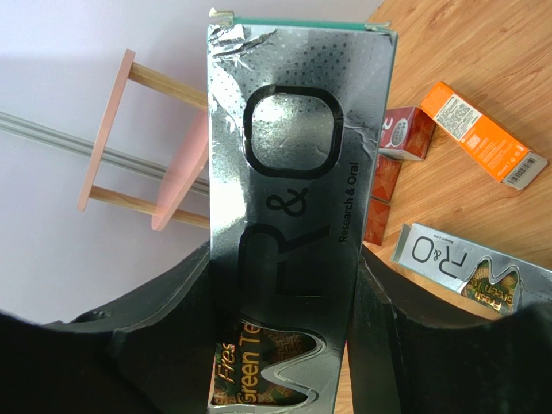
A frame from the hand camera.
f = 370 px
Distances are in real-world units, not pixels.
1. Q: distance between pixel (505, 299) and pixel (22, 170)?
101.1 centimeters
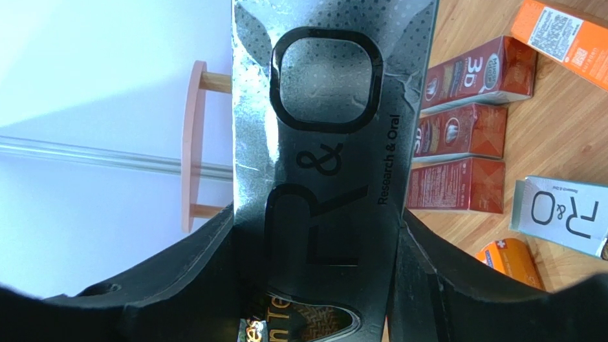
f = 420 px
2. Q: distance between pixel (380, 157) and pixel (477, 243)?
41.5 centimeters
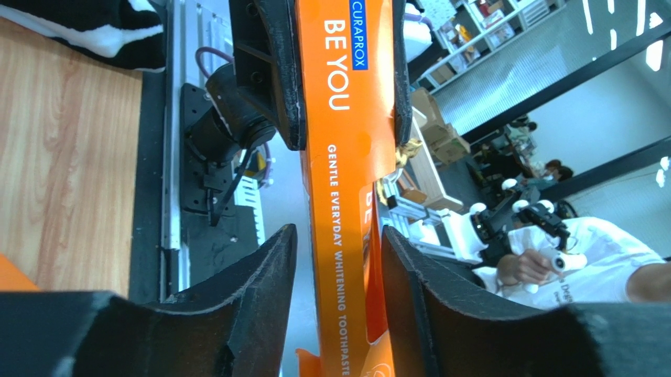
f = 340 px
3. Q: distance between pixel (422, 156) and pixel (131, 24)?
94.4 centimeters
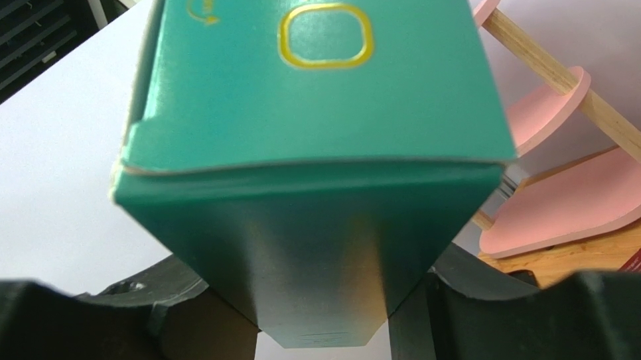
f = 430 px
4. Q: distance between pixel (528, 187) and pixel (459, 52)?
92.3 centimeters
